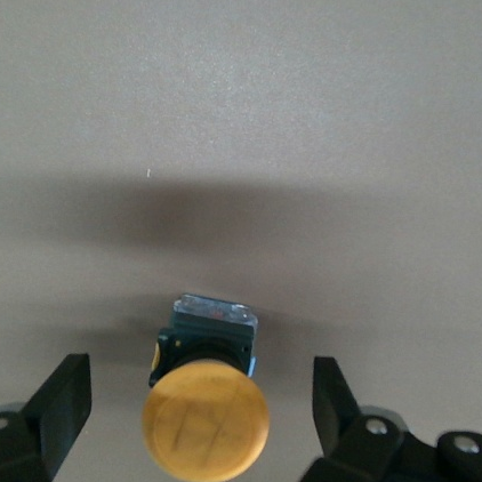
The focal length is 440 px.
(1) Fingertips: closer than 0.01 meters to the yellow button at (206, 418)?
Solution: no
